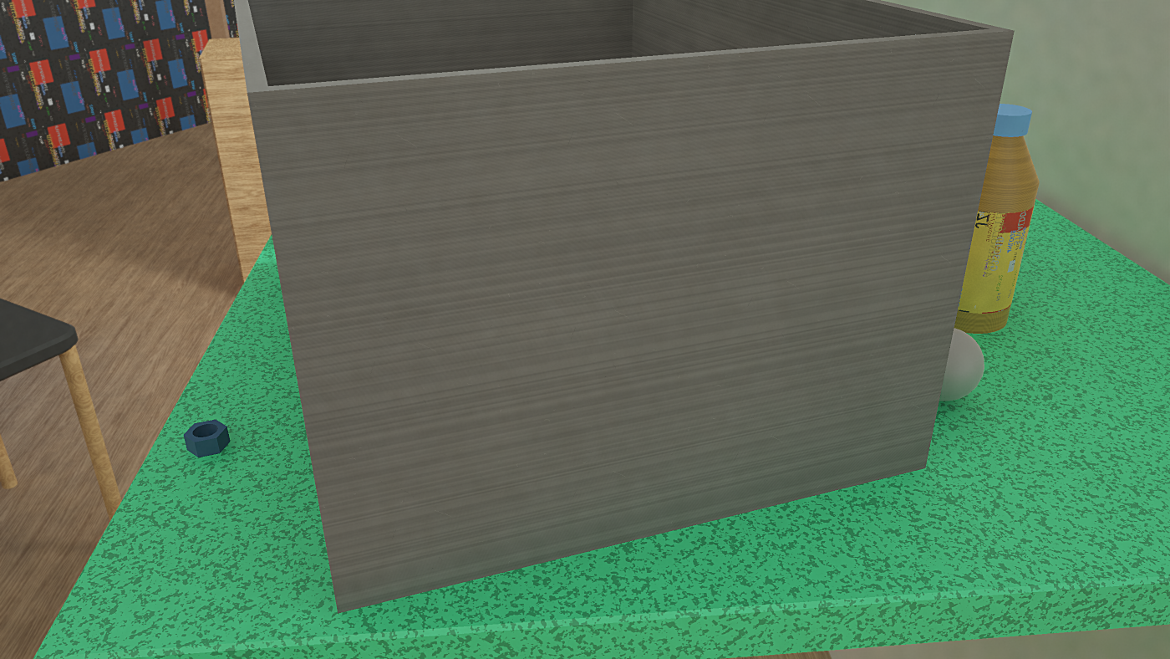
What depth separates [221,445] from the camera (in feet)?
1.630

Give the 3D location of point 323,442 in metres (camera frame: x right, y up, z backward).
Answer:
(-0.100, -0.043, -0.354)

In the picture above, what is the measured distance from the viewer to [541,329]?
36.5 cm

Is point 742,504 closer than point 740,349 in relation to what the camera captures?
No

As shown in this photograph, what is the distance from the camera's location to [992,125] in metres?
0.397

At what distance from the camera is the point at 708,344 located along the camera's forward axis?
396 mm

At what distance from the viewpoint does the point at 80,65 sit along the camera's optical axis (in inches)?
151.18

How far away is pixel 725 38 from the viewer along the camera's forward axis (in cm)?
59.3

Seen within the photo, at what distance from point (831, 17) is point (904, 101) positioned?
0.129m

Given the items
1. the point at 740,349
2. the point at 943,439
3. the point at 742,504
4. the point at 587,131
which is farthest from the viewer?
the point at 943,439

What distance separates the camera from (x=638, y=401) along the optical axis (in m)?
0.397

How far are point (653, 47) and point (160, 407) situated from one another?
1.863 meters

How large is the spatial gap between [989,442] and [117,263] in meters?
2.999

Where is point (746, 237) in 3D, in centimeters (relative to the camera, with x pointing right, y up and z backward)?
(6.6, 3.8, -37.9)

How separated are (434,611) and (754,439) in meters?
0.163

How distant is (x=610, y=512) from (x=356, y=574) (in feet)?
0.374

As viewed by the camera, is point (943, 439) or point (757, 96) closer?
point (757, 96)

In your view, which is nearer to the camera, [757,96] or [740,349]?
[757,96]

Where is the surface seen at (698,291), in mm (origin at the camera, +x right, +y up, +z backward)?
(47, 16, -382)

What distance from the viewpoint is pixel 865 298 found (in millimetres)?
415

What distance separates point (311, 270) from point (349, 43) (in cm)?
39.8

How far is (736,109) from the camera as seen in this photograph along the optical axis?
0.351 metres

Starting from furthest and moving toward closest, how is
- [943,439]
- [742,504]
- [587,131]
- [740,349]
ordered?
1. [943,439]
2. [742,504]
3. [740,349]
4. [587,131]
